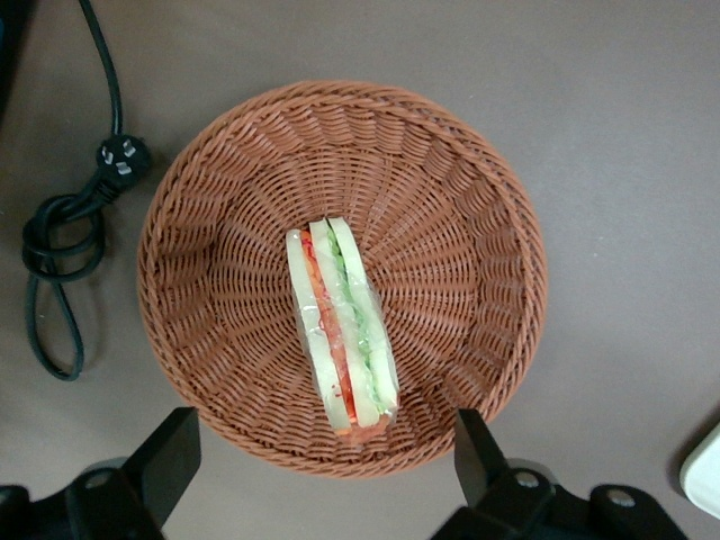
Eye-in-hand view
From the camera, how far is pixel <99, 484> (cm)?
About 10.2 centimeters.

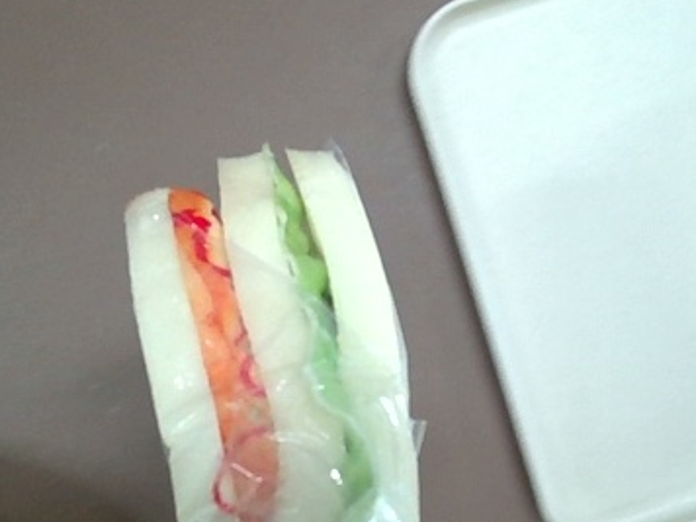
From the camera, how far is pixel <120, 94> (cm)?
About 35.9 centimeters.

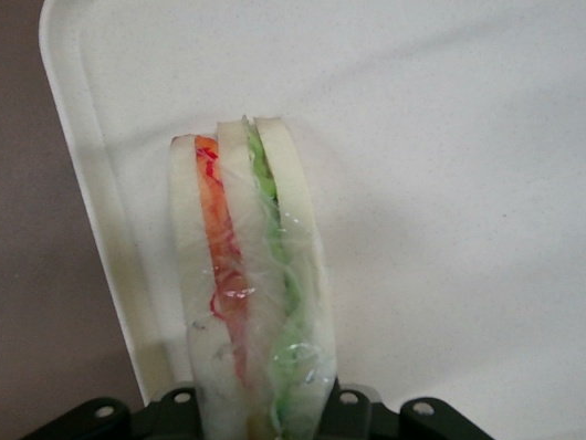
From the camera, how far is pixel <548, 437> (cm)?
About 19.8 centimeters.

